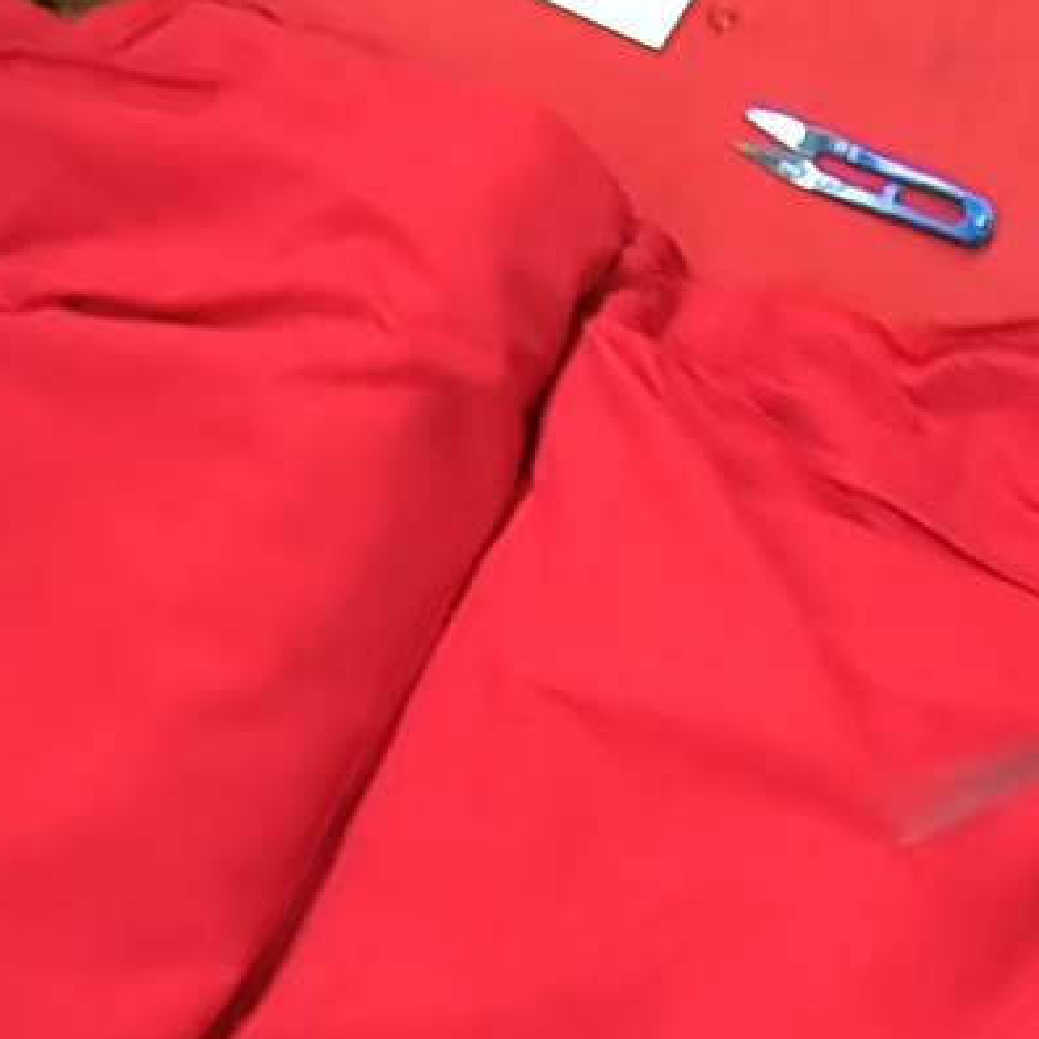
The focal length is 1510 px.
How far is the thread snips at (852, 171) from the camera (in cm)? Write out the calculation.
Endpoints: (743, 131), (993, 235)
Real size ≈ 10.6 cm
Apparent size = √((993 − 743)² + (235 − 131)²) = 271 px
Distance = focal length × real size / apparent size = 1510 × 10.6 / 271 = 59.1 cm
